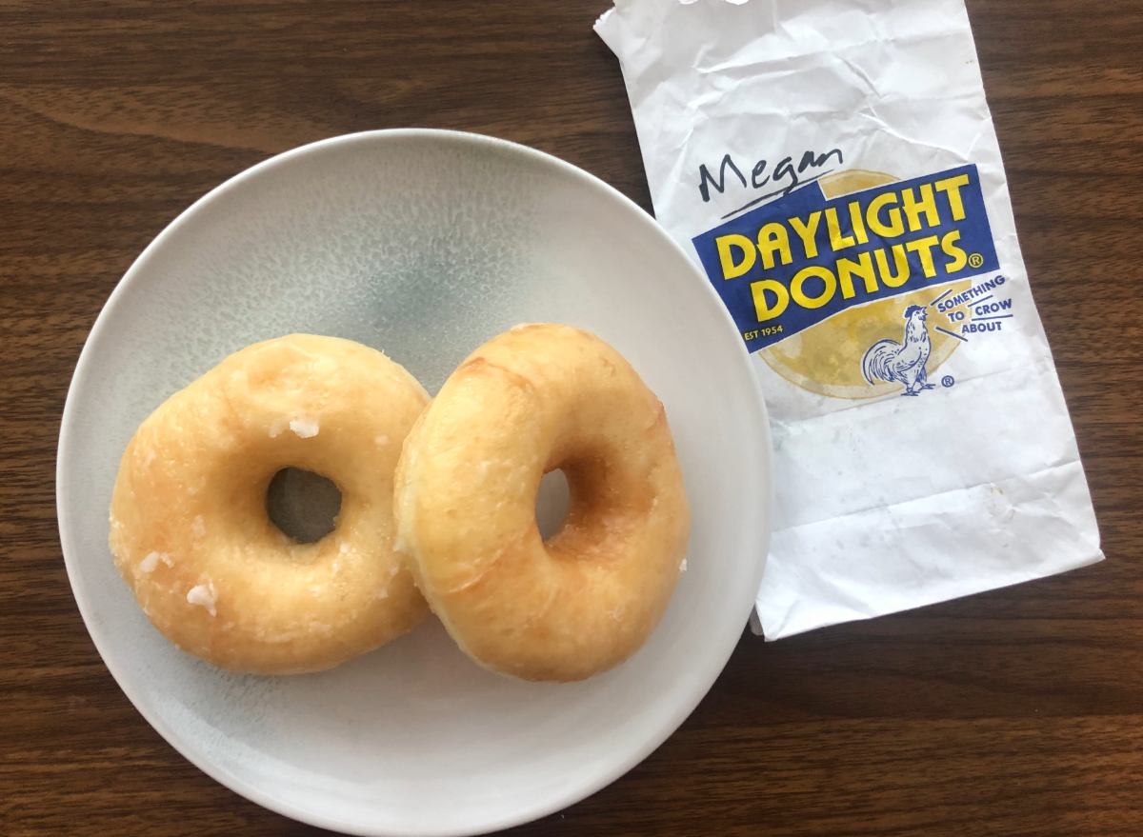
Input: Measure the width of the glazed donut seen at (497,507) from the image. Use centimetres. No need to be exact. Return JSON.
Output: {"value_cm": 10}
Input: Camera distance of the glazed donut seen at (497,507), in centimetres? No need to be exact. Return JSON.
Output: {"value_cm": 21}
